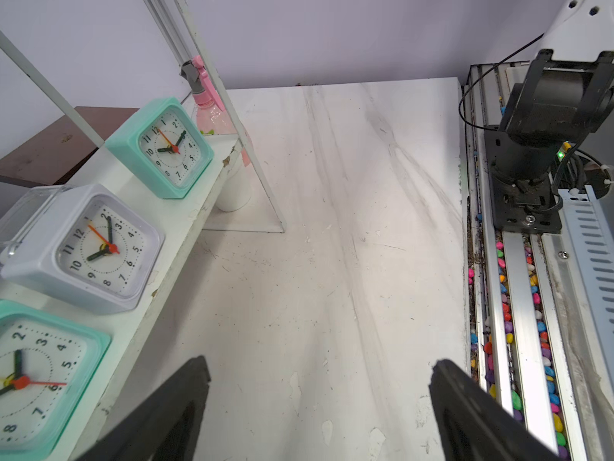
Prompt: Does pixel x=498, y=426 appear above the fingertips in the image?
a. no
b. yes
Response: a

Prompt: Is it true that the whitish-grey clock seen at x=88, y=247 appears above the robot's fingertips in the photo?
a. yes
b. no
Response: a

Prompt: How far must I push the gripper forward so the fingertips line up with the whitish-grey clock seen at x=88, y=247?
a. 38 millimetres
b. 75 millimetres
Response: b

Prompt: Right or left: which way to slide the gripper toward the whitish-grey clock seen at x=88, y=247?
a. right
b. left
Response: b

